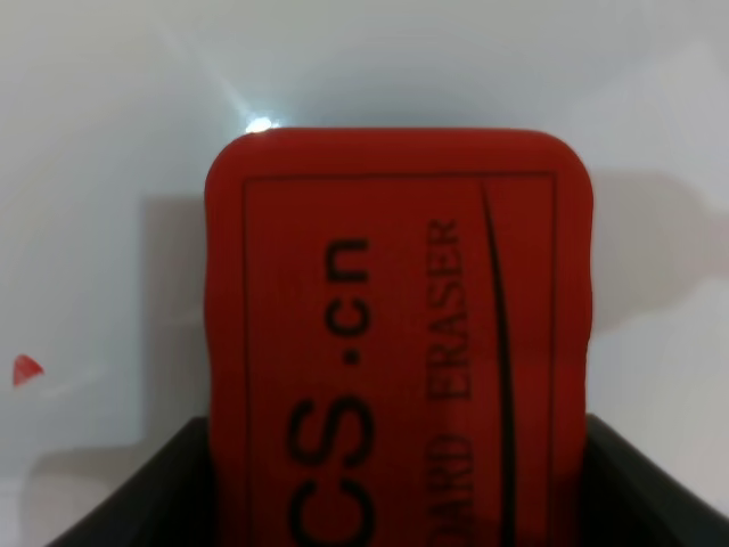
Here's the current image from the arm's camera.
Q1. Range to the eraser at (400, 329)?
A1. around 9.0 cm

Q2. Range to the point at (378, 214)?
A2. around 8.8 cm

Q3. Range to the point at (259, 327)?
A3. around 8.9 cm

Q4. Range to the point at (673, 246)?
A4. around 12.2 cm

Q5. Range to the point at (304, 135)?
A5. around 8.9 cm

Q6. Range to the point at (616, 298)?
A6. around 12.2 cm

